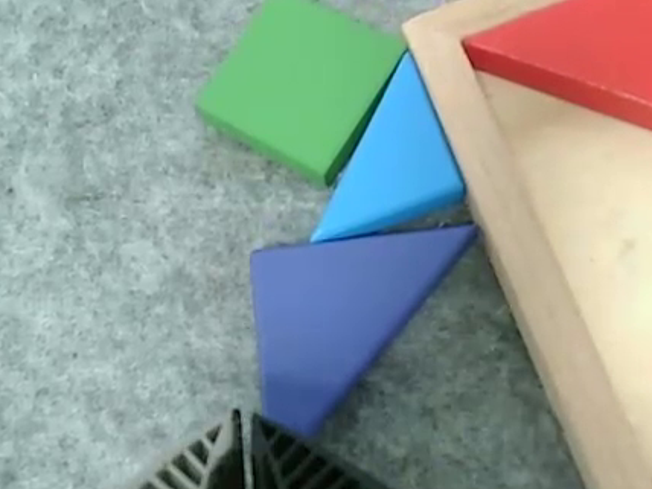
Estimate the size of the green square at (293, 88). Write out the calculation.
Real size ≈ 3.6 cm
Edge pixels: (260, 152), (335, 11)
Apparent size = √((335 - 260)² + (152 - 11)²) = 160 px
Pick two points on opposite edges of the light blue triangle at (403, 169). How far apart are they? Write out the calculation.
Real size ≈ 2.4 cm
Edge pixels: (358, 146), (461, 199)
Apparent size = √((461 - 358)² + (199 - 146)²) = 116 px
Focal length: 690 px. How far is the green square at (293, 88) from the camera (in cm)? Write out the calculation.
Depth = focal length × real size / apparent size = 690 × 3.6 / 160 = 15.5 cm
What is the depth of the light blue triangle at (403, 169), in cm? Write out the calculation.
Depth = focal length × real size / apparent size = 690 × 2.4 / 116 = 14.3 cm
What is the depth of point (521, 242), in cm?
13.6
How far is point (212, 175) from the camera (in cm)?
15.8
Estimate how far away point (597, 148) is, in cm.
14.6
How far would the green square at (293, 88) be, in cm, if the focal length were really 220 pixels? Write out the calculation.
Depth = focal length × real size / apparent size = 220 × 3.6 / 160 = 5.0 cm
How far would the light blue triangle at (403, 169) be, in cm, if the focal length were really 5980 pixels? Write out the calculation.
Depth = focal length × real size / apparent size = 5980 × 2.4 / 116 = 123.7 cm
